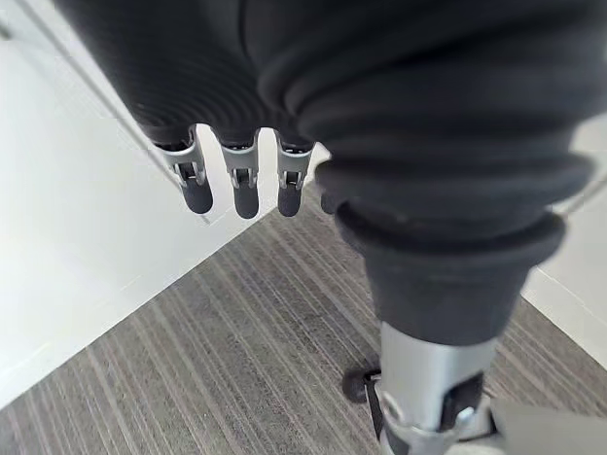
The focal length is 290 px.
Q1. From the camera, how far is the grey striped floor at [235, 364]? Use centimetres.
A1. I'd say 53.8 cm.

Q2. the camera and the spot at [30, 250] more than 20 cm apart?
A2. yes

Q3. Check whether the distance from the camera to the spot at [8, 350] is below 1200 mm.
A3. yes

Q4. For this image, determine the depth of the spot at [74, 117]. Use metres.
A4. 0.342 m, roughly.

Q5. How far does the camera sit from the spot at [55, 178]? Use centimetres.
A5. The camera is 38.2 cm from the spot at [55, 178].

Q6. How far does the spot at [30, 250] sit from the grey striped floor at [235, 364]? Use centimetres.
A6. Looks like 36.4 cm.

